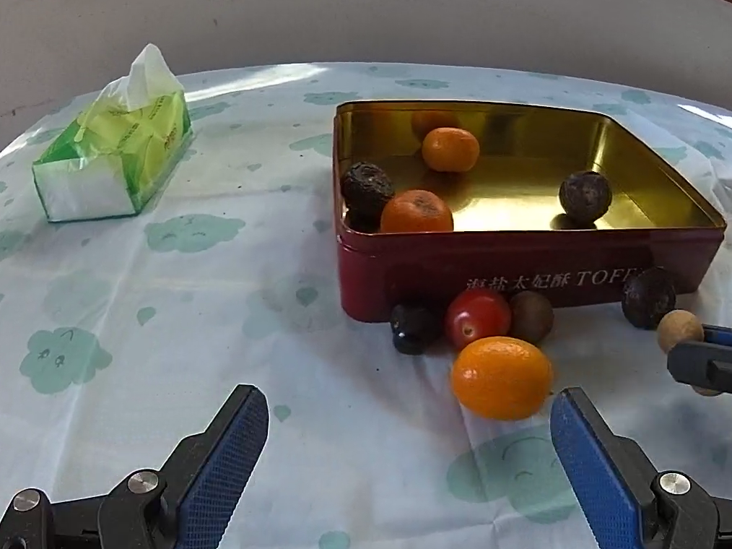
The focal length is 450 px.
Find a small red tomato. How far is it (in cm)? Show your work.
Location: (480, 312)
Edge pixels: (444, 326), (508, 305)
Apparent size = √((508 − 444)² + (326 − 305)²) = 67 px
True size ≈ 3.0 cm
Depth = focal length × true size ÷ apparent size = 450 × 3.0 ÷ 67 = 20.1 cm
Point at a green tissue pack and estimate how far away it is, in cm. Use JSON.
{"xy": [107, 165], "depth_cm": 25.1}
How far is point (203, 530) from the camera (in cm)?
6.8
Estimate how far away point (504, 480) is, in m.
0.158
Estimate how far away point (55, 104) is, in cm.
63.0
